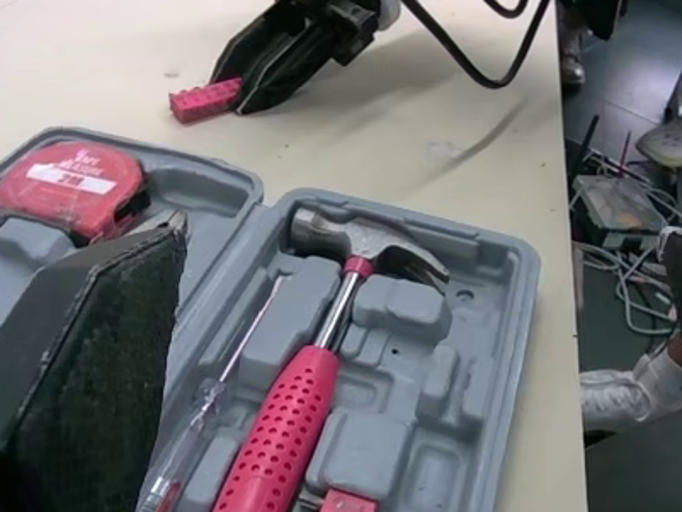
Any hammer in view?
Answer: Yes
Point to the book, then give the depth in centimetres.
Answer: Not visible
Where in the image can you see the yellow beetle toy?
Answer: Not in this picture
